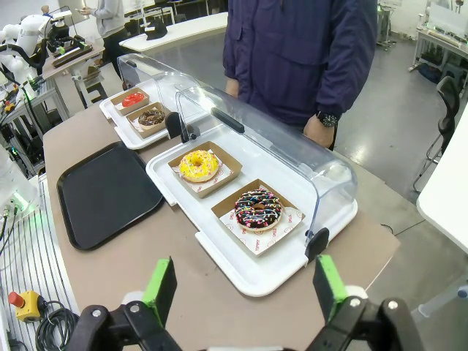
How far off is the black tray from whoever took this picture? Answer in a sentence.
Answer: From the look of it, the black tray is 25.3 inches from the camera.
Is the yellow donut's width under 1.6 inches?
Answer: No.
